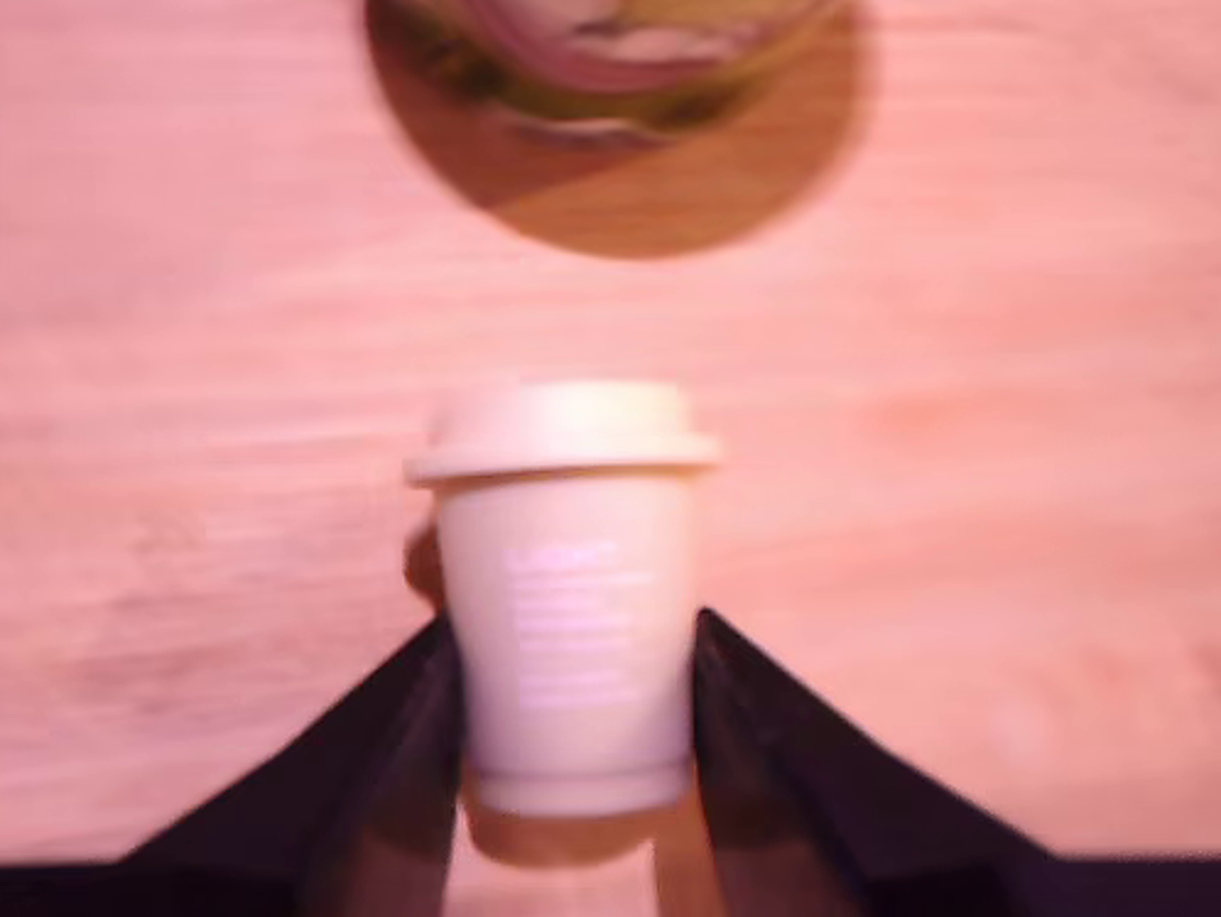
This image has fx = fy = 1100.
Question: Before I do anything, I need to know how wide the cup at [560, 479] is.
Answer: 2.6 centimeters

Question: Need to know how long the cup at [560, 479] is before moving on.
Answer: 4.3 centimeters

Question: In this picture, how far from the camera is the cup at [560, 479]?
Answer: 10.9 centimeters

